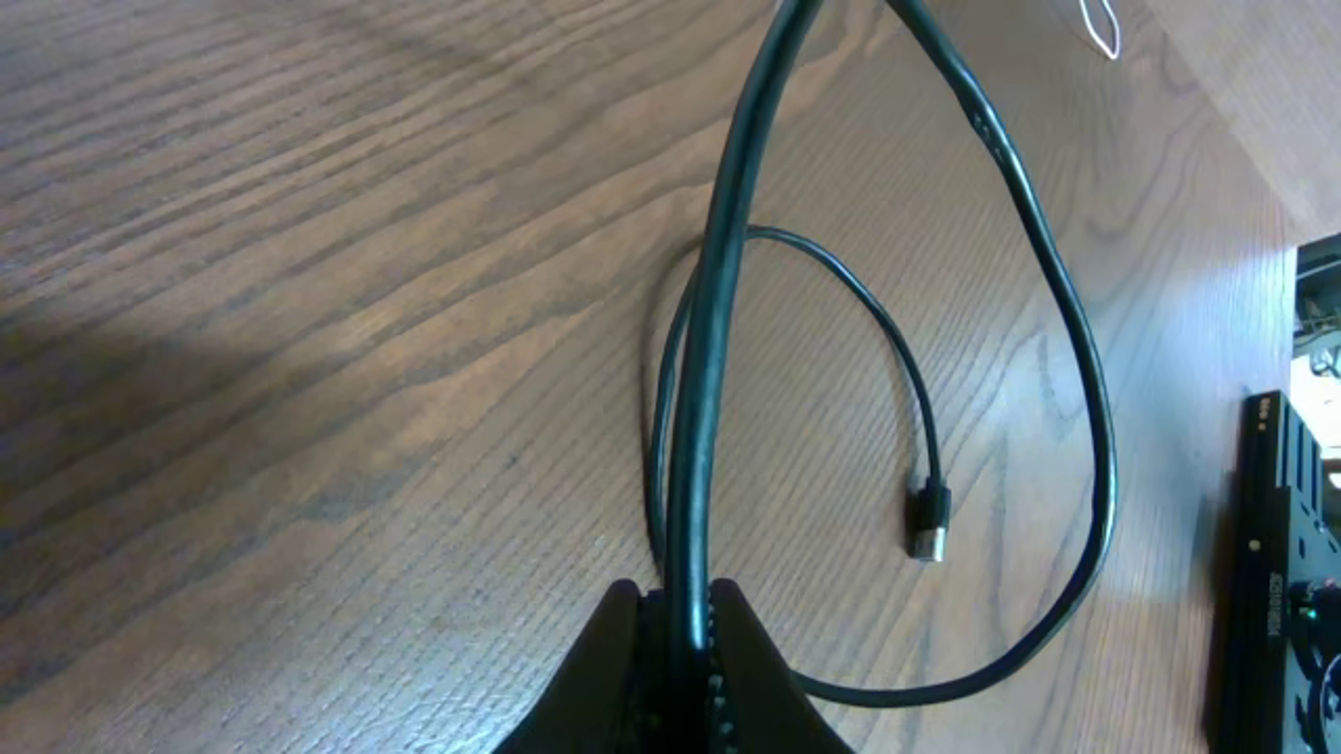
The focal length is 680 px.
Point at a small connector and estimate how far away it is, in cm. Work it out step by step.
Location: (929, 516)
Edge pixels: (922, 560), (933, 481)
Apparent size = √((933 - 922)² + (560 - 481)²) = 80 px
Real size ≈ 3.2 cm
Depth = focal length × real size / apparent size = 680 × 3.2 / 80 = 27.2 cm
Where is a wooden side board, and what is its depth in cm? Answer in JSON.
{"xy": [350, 216], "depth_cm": 19.7}
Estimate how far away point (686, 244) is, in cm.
26.3
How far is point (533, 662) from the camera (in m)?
0.188
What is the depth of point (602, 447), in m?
0.218
